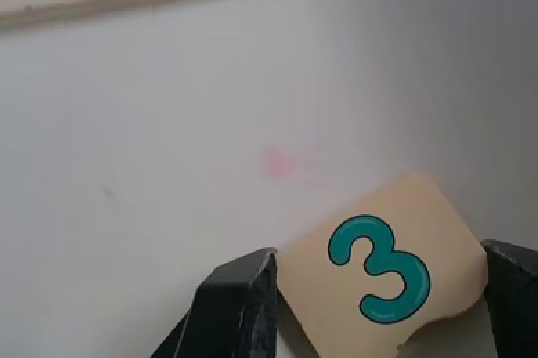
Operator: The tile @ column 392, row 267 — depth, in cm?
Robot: roughly 10.2 cm
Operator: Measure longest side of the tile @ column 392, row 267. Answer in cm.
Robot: roughly 3.7 cm
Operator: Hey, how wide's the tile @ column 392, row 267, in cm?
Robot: roughly 2.6 cm
